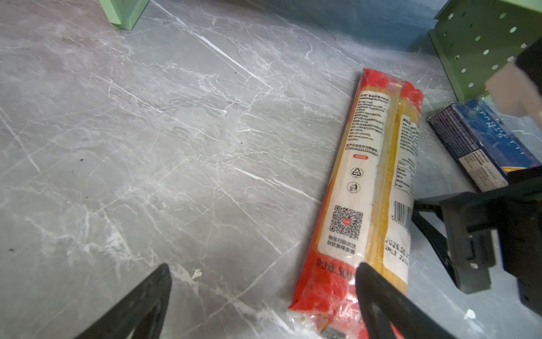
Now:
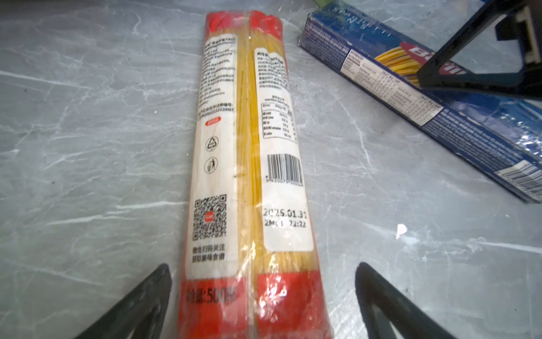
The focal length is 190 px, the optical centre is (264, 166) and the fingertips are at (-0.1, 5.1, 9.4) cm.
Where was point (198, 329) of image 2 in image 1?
[326, 286]
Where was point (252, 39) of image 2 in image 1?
[401, 106]
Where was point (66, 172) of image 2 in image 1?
[249, 140]
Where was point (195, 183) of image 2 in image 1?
[337, 193]
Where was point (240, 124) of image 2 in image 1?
[379, 168]
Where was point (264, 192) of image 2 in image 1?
[389, 226]
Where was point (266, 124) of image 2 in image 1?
[399, 178]
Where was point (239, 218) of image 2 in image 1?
[369, 234]
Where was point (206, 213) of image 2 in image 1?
[344, 218]
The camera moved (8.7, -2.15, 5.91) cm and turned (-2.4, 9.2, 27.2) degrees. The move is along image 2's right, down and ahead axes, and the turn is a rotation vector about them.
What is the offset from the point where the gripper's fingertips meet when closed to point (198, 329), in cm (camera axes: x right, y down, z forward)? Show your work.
In image 1: (326, 286)
Lens distortion: small
Without the rotation = (326, 286) rotated by (2.4, -9.2, -27.2) degrees = (336, 238)
Disparity in x = 336 − 198 = 138 px
Pixels from centre = 336 − 264 = 72 px
Depth = (focal length × move right − pixels from centre × move ahead) ÷ disparity = (190 × 8.7 − 72 × 5.91) ÷ 138 = (1653 − 425.52) ÷ 138 = 1227.48 ÷ 138 = 8.9 cm
Right of the camera ≈ -3.1 cm
Down from the camera ≈ 7.1 cm
From the fingertips = (right, down, depth) − fingertips = (-3.1, 7.1, 8.9) − (-0.1, 5.1, 9.4) = (-3.0, 2.0, -0.5) cm
Would closing now pinch that exact spot? maybe
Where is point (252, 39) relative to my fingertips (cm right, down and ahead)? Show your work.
In image 1: (401, 106)
Lens distortion: small
Without the rotation = (401, 106) rotated by (2.4, -9.2, -27.2) degrees = (322, 57)
Disparity in x = 322 − 252 = 70 px
Pixels from centre = 322 − 264 = 58 px
Depth = (focal length × move right − pixels from centre × move ahead) ÷ disparity = (190 × 8.7 − 58 × 5.91) ÷ 70 = (1653 − 342.78) ÷ 70 = 1310.22 ÷ 70 = 18.7 cm
Right of the camera ≈ -1.1 cm
Down from the camera ≈ -11.6 cm
From the fingertips = (right, down, depth) − fingertips = (-1.1, -11.6, 18.7) − (-0.1, 5.1, 9.4) = (-1.0, -16.7, 9.3) cm
Would closing now pinch that exact spot? no
